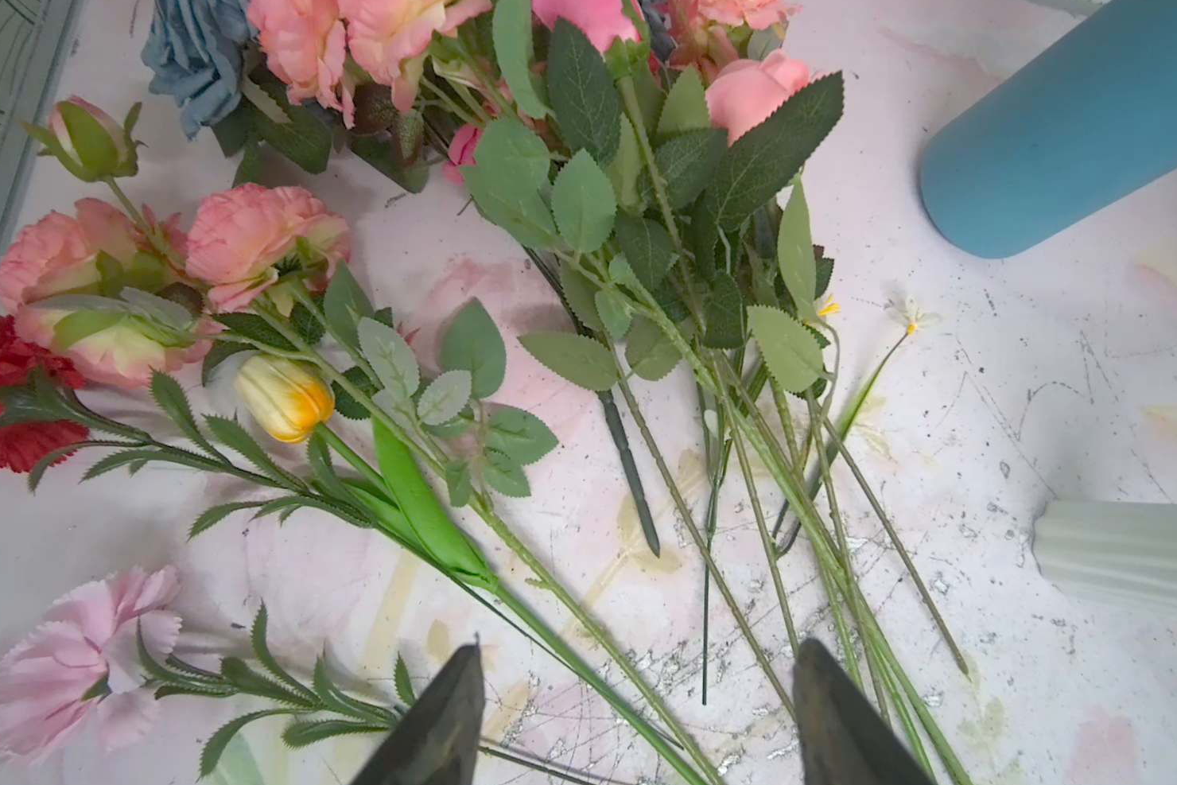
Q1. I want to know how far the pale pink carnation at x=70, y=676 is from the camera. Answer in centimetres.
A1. 20.9 centimetres.

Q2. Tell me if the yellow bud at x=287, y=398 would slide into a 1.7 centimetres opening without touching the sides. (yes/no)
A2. No.

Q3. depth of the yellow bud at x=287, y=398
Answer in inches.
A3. 9.9 inches.

